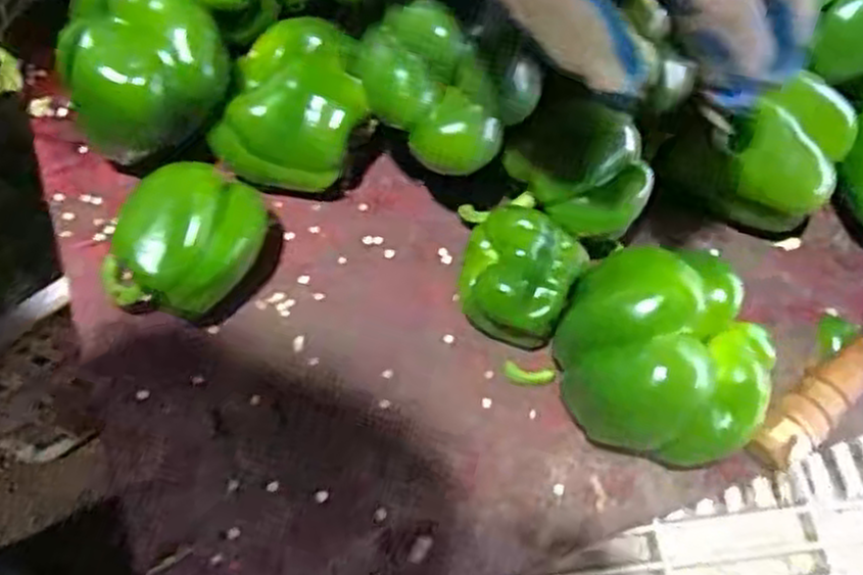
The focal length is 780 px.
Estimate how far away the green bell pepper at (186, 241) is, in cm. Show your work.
Endpoints: (110, 237), (269, 236)
Real size ≈ 8.1 cm
Size in pixels = √((269 − 110)² + (237 − 236)²) = 159 px
Depth = focal length × real size ÷ size in pixels = 780 × 8.1 ÷ 159 = 39.7 cm
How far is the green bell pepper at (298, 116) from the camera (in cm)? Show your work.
Endpoints: (329, 22), (259, 187)
Real size ≈ 9.9 cm
Size in pixels = √((329 − 259)² + (187 − 22)²) = 179 px
Depth = focal length × real size ÷ size in pixels = 780 × 9.9 ÷ 179 = 43.1 cm
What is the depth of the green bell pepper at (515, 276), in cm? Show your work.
Endpoints: (546, 216), (484, 334)
Real size ≈ 6.8 cm
Size in pixels = √((546 − 484)² + (334 − 216)²) = 133 px
Depth = focal length × real size ÷ size in pixels = 780 × 6.8 ÷ 133 = 39.9 cm
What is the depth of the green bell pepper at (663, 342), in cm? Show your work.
Endpoints: (551, 353), (775, 353)
Real size ≈ 10.6 cm
Size in pixels = 775 − 551 = 224 px
Depth = focal length × real size ÷ size in pixels = 780 × 10.6 ÷ 224 = 36.9 cm
